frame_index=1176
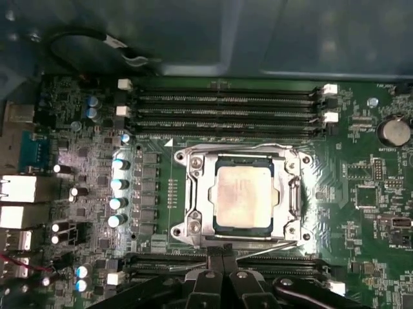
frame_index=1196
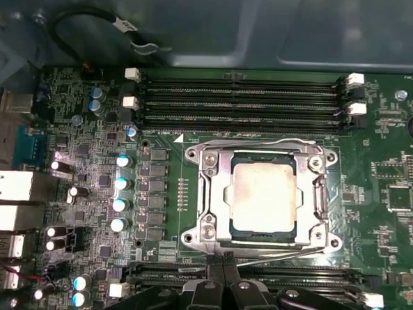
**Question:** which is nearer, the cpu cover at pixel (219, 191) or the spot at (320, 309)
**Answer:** the spot at (320, 309)

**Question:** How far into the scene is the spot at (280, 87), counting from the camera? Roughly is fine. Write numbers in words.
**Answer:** nineteen centimetres

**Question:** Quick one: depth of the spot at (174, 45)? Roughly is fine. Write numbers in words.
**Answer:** eighteen centimetres

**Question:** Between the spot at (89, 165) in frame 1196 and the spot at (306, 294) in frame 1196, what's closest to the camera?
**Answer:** the spot at (306, 294) in frame 1196

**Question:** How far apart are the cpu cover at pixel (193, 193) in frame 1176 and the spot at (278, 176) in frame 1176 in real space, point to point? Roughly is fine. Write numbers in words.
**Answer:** six centimetres

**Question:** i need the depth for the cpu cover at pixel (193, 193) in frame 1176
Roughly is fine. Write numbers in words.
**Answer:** eighteen centimetres

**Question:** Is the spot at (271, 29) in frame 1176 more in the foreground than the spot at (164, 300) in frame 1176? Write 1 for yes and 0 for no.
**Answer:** 0

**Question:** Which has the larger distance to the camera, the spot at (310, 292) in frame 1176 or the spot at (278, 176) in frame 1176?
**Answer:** the spot at (278, 176) in frame 1176

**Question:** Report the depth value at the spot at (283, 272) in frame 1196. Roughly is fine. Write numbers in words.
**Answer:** seventeen centimetres

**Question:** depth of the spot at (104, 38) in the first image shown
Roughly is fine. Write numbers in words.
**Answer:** fifteen centimetres

